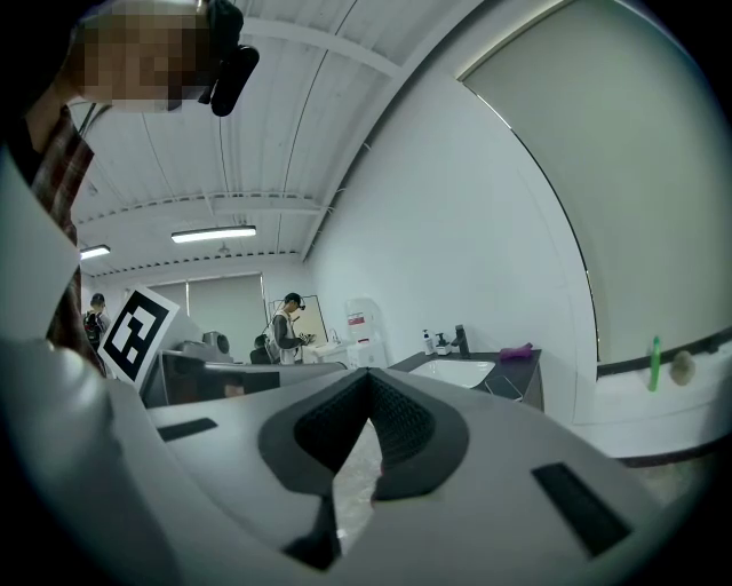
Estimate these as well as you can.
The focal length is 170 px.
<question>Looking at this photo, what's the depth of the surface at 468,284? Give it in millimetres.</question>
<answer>906 millimetres</answer>
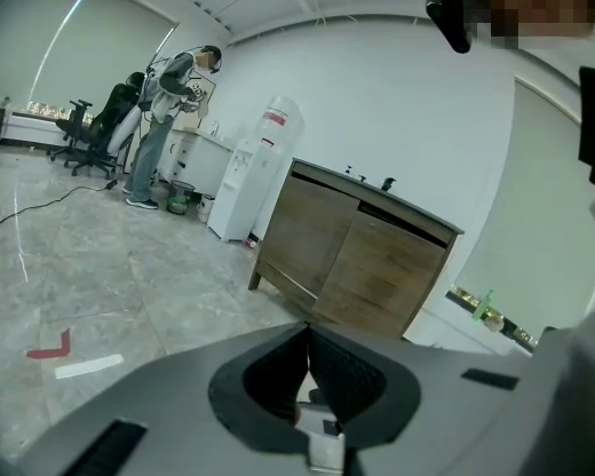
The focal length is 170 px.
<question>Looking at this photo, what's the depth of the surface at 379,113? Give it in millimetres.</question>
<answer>1042 millimetres</answer>
